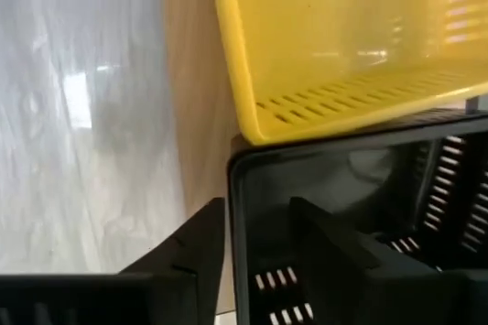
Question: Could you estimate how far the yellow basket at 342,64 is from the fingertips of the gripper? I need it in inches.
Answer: 5.5 inches

